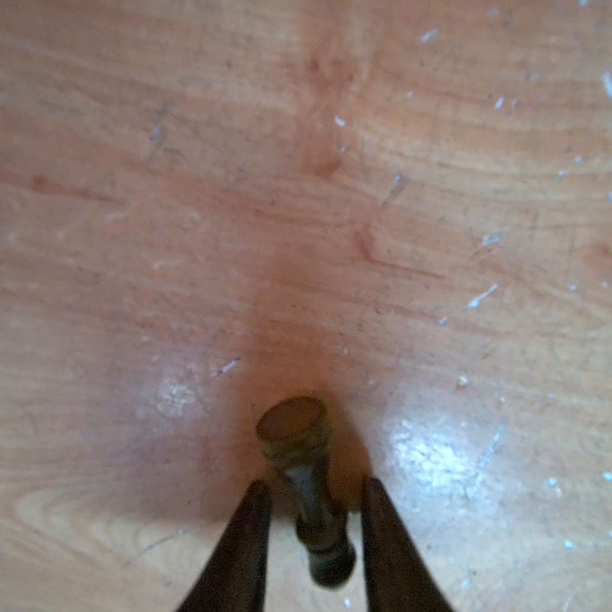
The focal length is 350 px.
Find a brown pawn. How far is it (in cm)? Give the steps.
Position in the image: (293, 426)
Edge pixels: (286, 399), (328, 586)
Size in the image = sqrt((328 - 286)**2 + (586 - 399)**2) = 192 px
Actual size ~ 4.9 cm
Depth = focal length * actual size / size in the image = 350 * 4.9 / 192 = 8.9 cm
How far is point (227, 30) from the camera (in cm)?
7.5
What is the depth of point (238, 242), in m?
0.083
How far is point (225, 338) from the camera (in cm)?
8.7
